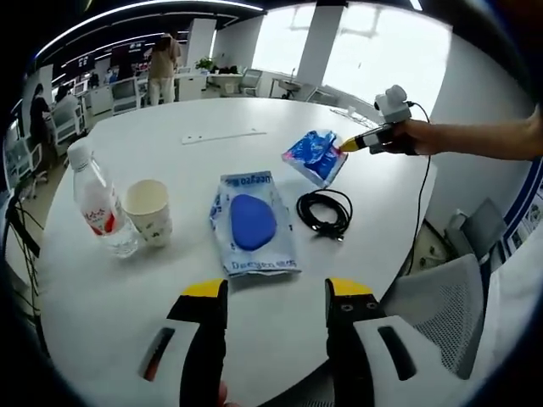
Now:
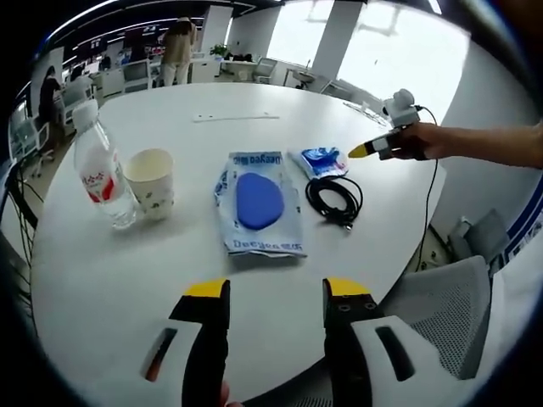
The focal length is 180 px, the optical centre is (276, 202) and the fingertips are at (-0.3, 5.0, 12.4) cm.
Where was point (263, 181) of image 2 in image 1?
[255, 202]
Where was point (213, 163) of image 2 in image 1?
[206, 185]
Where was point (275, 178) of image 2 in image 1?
[266, 197]
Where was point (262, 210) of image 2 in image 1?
[256, 231]
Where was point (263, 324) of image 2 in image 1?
[265, 336]
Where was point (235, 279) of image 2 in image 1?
[235, 298]
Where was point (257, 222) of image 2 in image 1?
[252, 243]
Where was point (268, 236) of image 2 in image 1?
[264, 255]
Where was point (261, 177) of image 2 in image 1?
[253, 198]
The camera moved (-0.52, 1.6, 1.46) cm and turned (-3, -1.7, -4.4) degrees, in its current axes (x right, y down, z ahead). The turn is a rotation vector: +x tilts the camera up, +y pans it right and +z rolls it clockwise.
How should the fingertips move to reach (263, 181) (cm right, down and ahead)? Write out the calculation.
Match in image 1: (255, 202)
Lens distortion: small
Corrected for the turn = (255, 202) rotated by (3, 1.7, 4.4) degrees = (261, 191)
Disparity in y = 191 - 181 = 10 px
Pixels from centre = 191 - 202 = -11 px
Depth = (focal length × move down - pixels from centre × move ahead) / disparity = (180 × 1.6 - (-11) × 1.46) / 10 = (288 - (-16.06)) / 10 = 304.06 / 10 = 30.4 cm
Right of the camera = (x - centre x) × depth / focal length = (263 - 276) × 30.4 / 180 = -2.2 cm
Down from the camera = (y - centre y) × depth / focal length = (181 - 202) × 30.4 / 180 = -3.5 cm
From the fingertips = (right, down, depth) - fingertips = (-2.2, -3.5, 30.4) - (-0.3, 5.0, 12.4) = (-1.9, -8.5, 18.0) cm
Between the fingers? no
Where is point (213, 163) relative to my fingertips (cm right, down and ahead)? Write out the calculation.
Match in image 1: (206, 185)
Lens distortion: small
Corrected for the turn = (206, 185) rotated by (3, 1.7, 4.4) degrees = (213, 171)
Disparity in y = 171 - 163 = 8 px, too small to triangulate
Depth ≈ 32.1 cm
Right of the camera ≈ -12.0 cm
Down from the camera ≈ -7.5 cm
From the fingertips = (right, down, depth) - fingertips = (-12.0, -7.5, 32.1) - (-0.3, 5.0, 12.4) = (-11.7, -12.5, 19.7) cm
Between the fingers? no
